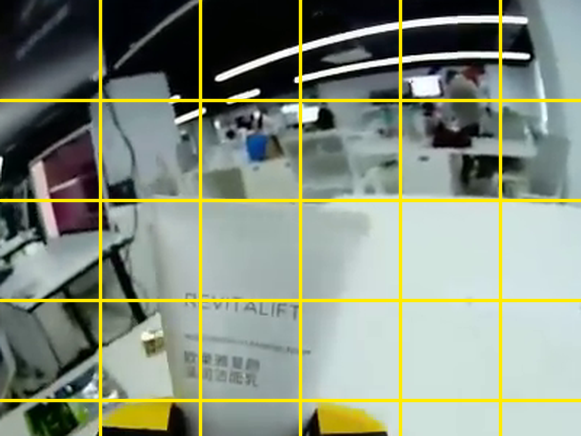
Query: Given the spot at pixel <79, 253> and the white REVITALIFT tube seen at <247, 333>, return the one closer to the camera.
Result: The white REVITALIFT tube seen at <247, 333>
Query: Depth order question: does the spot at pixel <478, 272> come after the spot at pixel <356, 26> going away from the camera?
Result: No
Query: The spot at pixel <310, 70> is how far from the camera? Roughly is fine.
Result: 14 feet
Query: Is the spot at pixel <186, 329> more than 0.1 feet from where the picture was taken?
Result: Yes
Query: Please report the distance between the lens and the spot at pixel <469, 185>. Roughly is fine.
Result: 7 feet
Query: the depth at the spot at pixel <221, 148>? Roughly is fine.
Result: 10 feet
